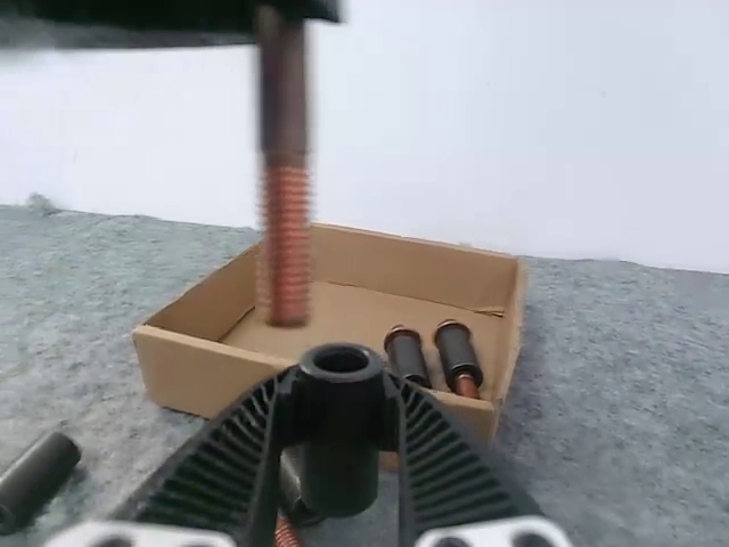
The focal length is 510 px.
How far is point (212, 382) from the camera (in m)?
0.21
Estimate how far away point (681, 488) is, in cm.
20.3
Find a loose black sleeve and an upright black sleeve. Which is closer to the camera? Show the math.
Loose black sleeve: pixel (35, 478), depth ≈ 19.1 cm
Upright black sleeve: pixel (340, 424), depth ≈ 11.4 cm
Comparison: 11.4 < 19.1
Closer to the camera: upright black sleeve
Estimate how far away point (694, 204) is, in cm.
37.3
